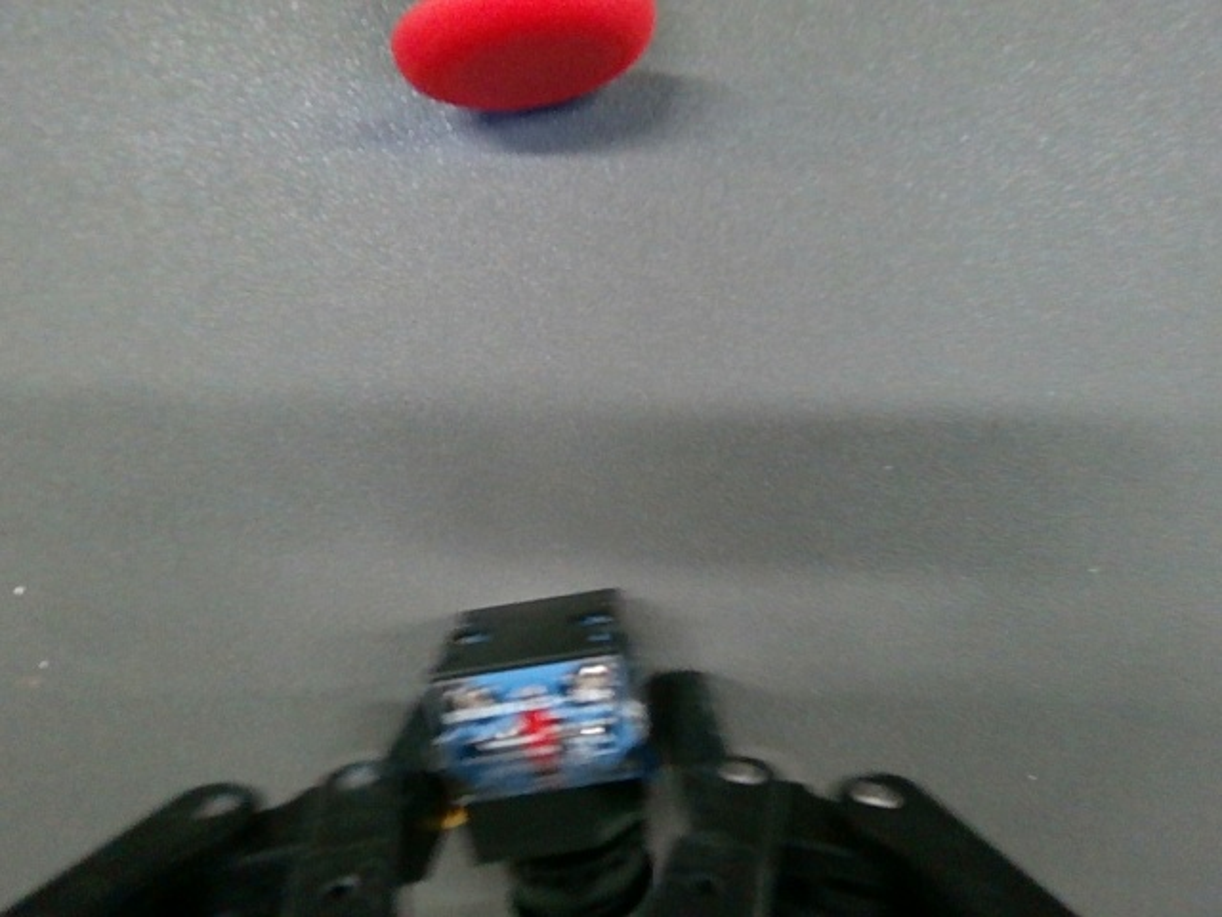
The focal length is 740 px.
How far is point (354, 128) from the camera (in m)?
0.13
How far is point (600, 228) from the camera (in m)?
0.13
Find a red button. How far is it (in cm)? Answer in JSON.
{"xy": [489, 56], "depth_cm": 10.7}
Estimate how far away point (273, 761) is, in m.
0.16
